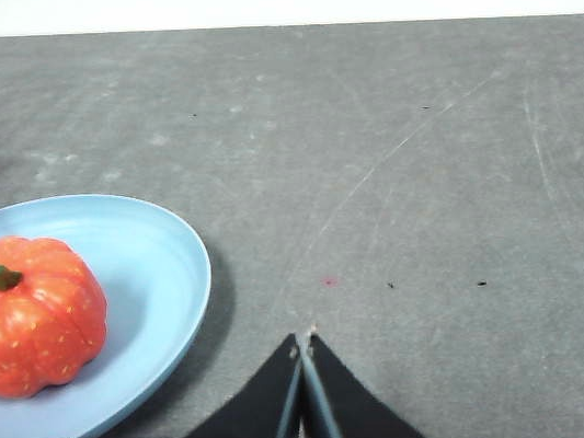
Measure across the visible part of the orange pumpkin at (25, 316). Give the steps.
Actual size ≈ 7.5 cm
Opposite edges: (25, 239), (25, 395)
Size in pixels = 395 − 239 = 156 px
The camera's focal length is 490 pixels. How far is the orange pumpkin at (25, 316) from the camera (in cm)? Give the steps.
Distance from the camera = focal length × actual size ÷ size in pixels = 490 × 7.5 ÷ 156 = 23.6 cm
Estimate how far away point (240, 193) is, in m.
0.375
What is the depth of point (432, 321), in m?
0.270
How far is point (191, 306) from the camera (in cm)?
28.0
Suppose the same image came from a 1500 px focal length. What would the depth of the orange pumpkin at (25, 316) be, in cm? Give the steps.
Distance from the camera = focal length × actual size ÷ size in pixels = 1500 × 7.5 ÷ 156 = 72.1 cm
